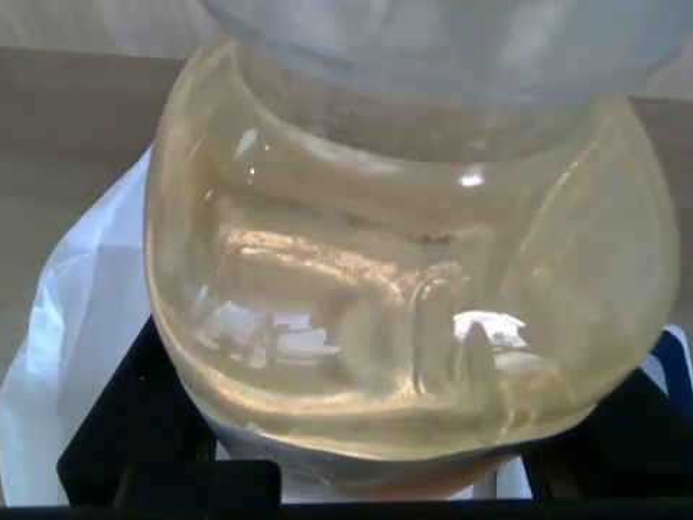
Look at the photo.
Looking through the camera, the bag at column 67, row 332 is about 12.1 in away.
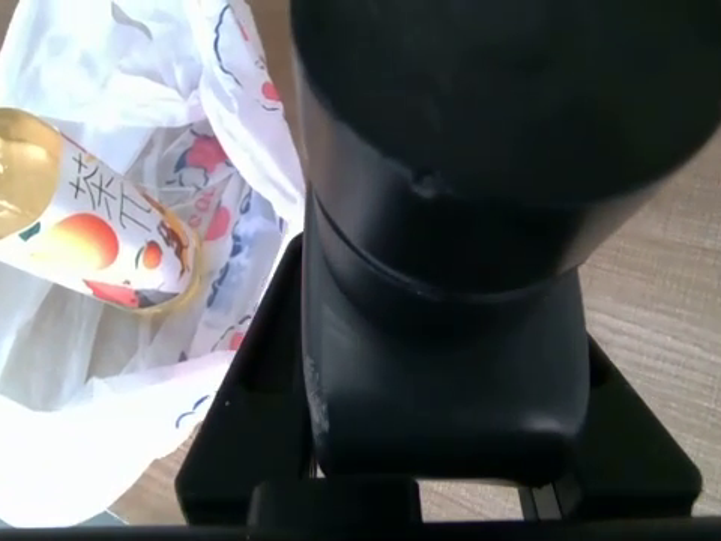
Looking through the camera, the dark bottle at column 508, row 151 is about 1.6 in away.
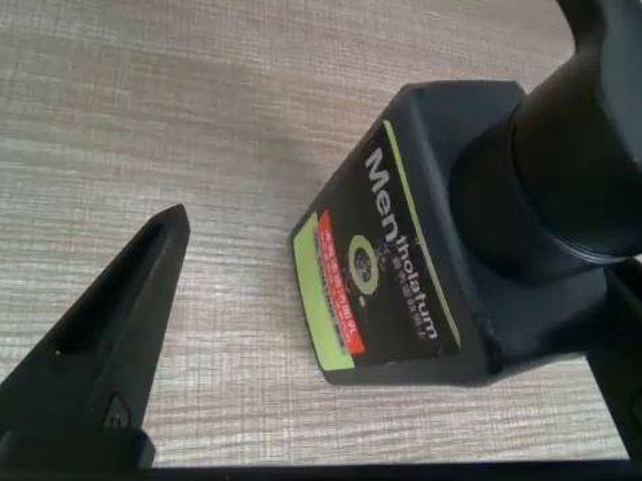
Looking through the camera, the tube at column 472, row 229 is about 3.2 in away.
